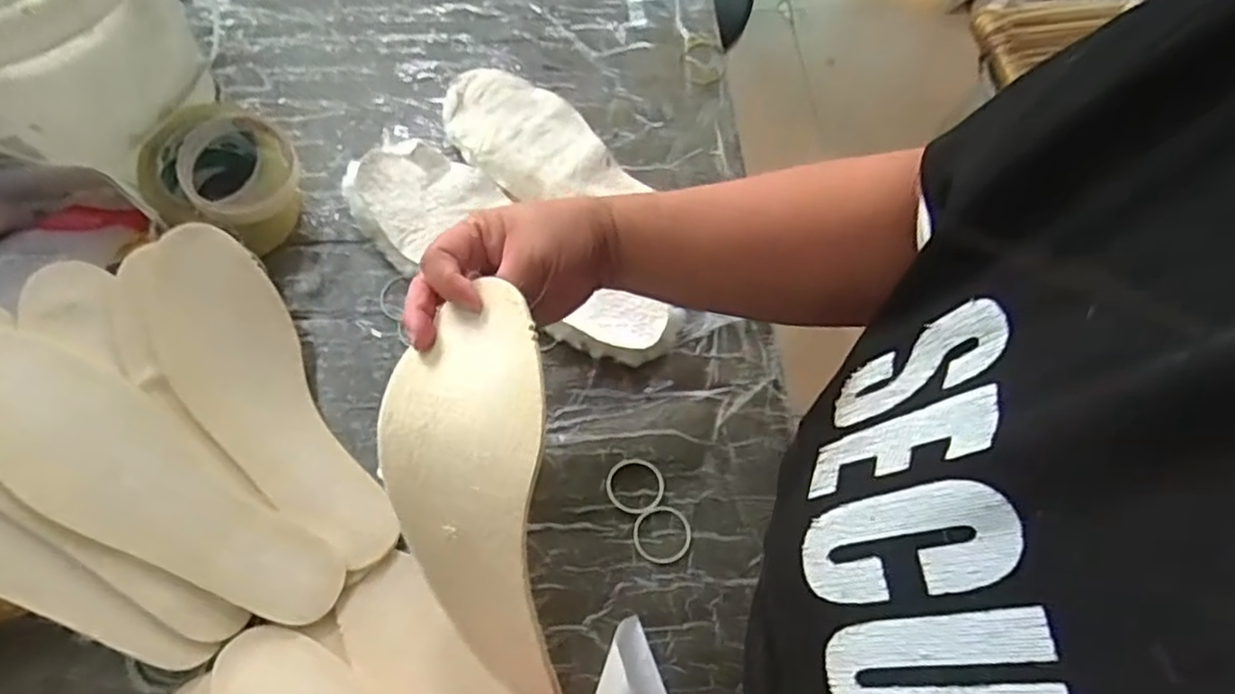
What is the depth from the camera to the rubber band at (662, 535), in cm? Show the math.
Edges: (662, 503), (662, 567)
True span across the view ≈ 4.7 cm
Apparent span = 567 − 503 = 64 px
Focal length ≈ 710 px
Distance from the camera = focal length × true span / apparent span = 710 × 4.7 / 64 = 52.1 cm
